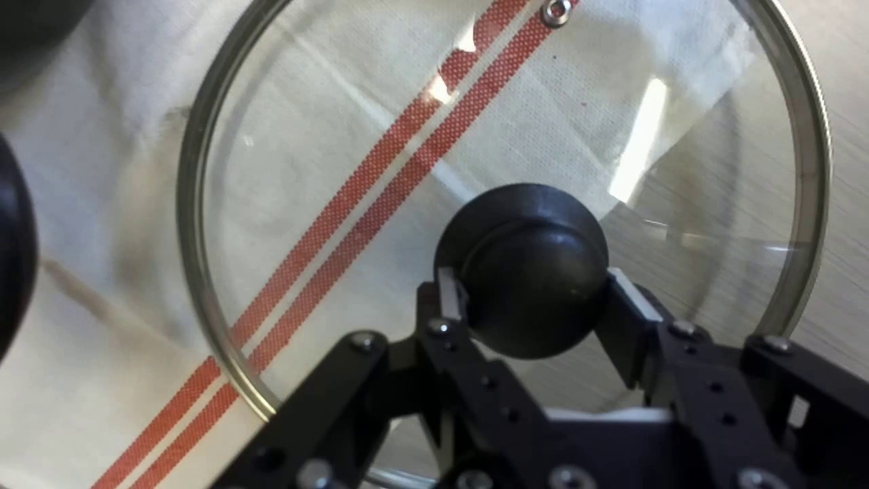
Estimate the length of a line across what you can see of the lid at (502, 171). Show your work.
Actual size ≈ 25.2 cm
Edges: (179, 220), (826, 122)
Size in the image = √((826 − 179)² + (220 − 122)²) = 654 px
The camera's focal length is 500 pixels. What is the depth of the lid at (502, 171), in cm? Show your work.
Depth = focal length × actual size ÷ size in the image = 500 × 25.2 ÷ 654 = 19.3 cm
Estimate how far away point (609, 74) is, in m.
0.20
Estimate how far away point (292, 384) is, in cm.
24.3
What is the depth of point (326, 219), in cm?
21.7
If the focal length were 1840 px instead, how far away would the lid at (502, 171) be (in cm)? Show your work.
Depth = focal length × actual size ÷ size in the image = 1840 × 25.2 ÷ 654 = 70.9 cm
